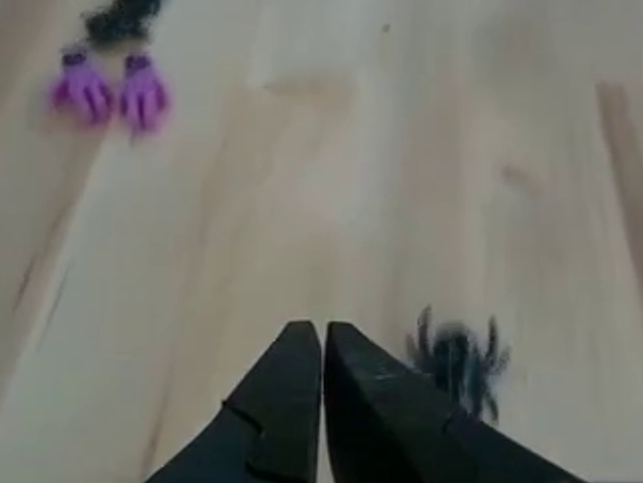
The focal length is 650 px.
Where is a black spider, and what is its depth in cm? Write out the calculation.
Location: (464, 366)
Edge pixels: (409, 355), (501, 372)
Size in pixels = √((501 − 409)² + (372 − 355)²) = 94 px
True size ≈ 2.5 cm
Depth = focal length × true size ÷ size in pixels = 650 × 2.5 ÷ 94 = 17.3 cm
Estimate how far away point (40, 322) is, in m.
0.194
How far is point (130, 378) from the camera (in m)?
0.182
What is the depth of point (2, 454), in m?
0.171
